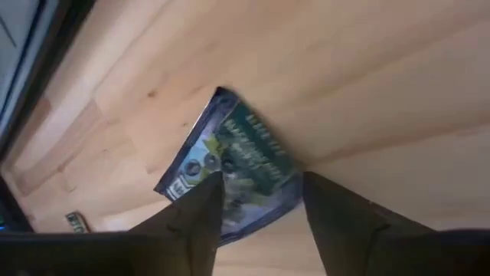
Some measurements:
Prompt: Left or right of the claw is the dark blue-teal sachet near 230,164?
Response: left

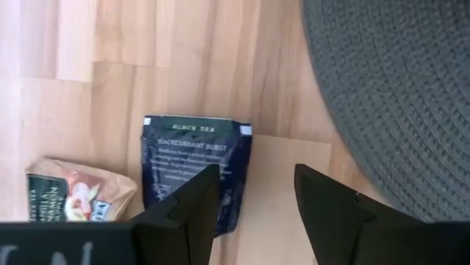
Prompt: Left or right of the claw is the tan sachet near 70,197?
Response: left

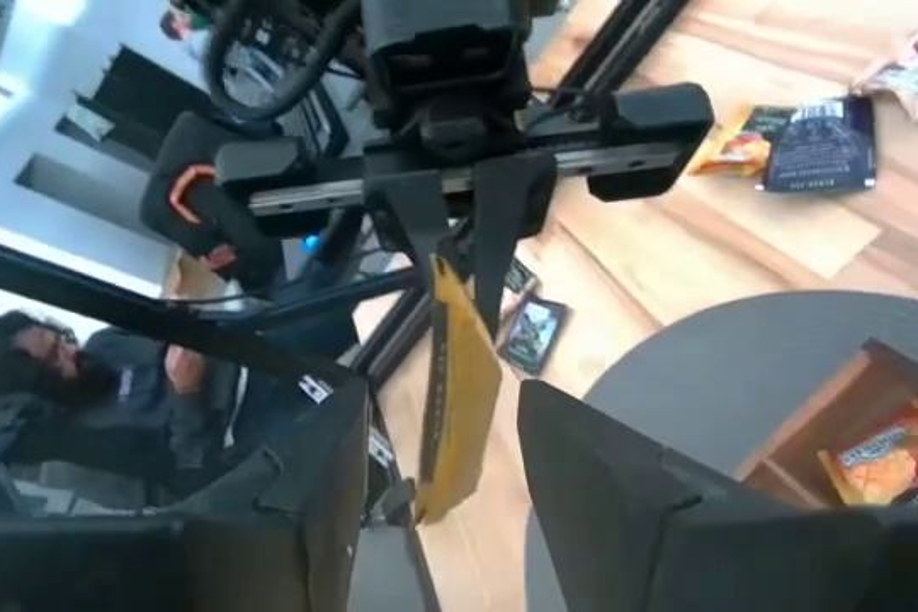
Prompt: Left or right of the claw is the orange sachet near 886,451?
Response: right

